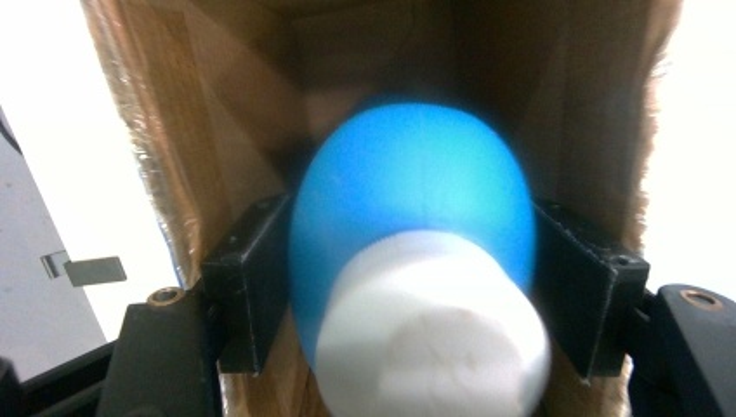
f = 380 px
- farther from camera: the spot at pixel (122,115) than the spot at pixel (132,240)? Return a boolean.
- False
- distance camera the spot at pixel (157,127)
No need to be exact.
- Approx. 3 inches.
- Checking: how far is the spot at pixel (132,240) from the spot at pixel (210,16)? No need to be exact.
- Approx. 9 inches.
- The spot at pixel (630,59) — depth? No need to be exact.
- Approx. 3 inches.
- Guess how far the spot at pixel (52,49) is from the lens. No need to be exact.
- Approx. 9 inches.
